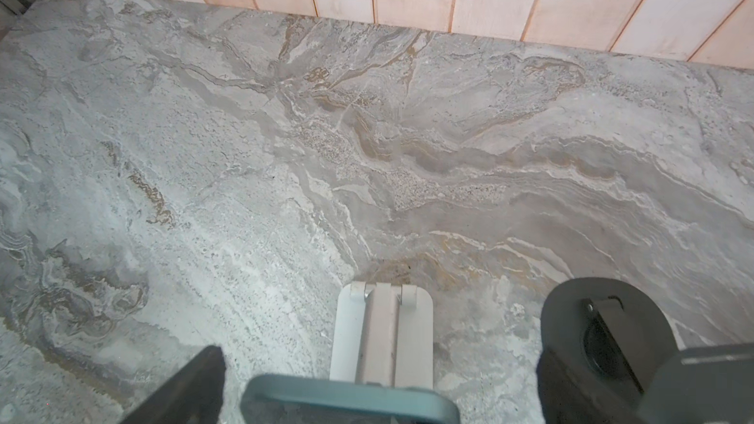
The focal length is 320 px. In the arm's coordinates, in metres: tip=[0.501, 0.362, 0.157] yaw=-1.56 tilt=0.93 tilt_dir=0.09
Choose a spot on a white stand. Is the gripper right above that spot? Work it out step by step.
White stand: pixel (384, 317)
Where the gripper would land: (396, 355)
Offset right in the picture ≈ -0.007 m
Offset up in the picture ≈ 0.019 m
Picture right, in the arm's axes = (cos(yaw), sin(yaw)) = (cos(-1.56), sin(-1.56)) = (0.011, -1.000)
Picture up, in the arm's axes = (-sin(yaw), cos(yaw)) = (1.000, 0.011)
Move = offset right * picture right + offset up * picture up = -0.007 * (0.011, -1.000) + 0.019 * (1.000, 0.011) = (0.019, 0.007) m
Goal = tip + move = (0.501, 0.362) + (0.019, 0.007) = (0.520, 0.369) m
Length of the move = sqrt(0.019^2 + 0.007^2) = 0.02025 m
Lined up (within 0.02 m)? 0.02025 >= 0.02, so no
